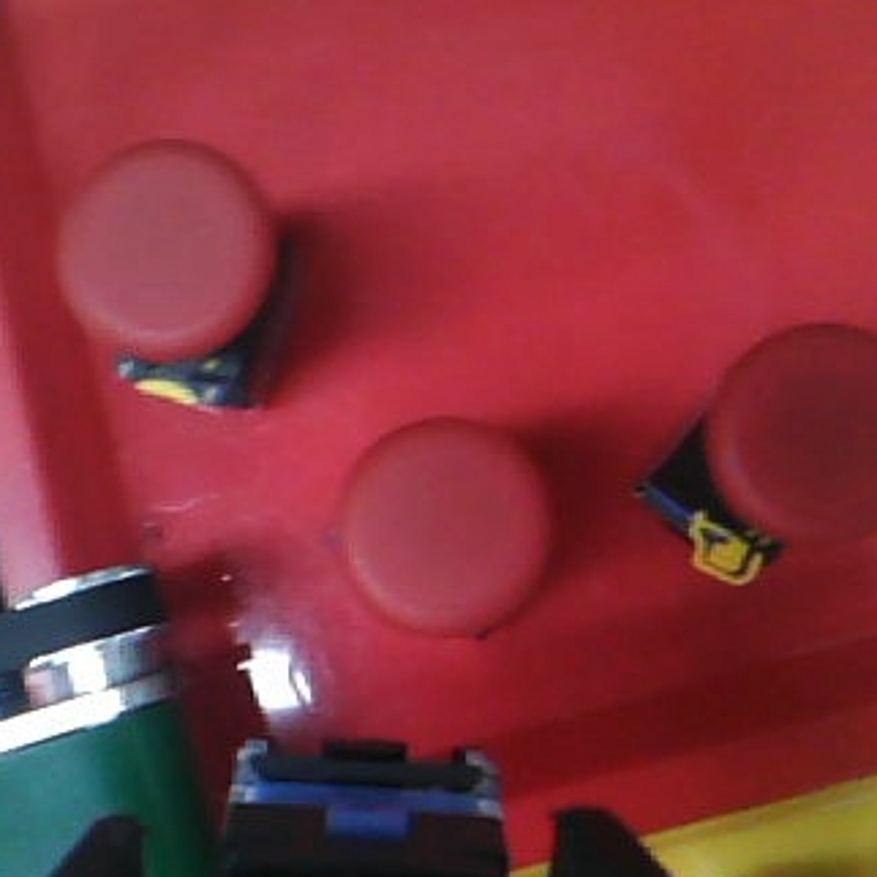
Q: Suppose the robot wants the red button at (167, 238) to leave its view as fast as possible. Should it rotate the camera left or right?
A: right
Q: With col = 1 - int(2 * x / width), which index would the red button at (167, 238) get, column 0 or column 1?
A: column 1
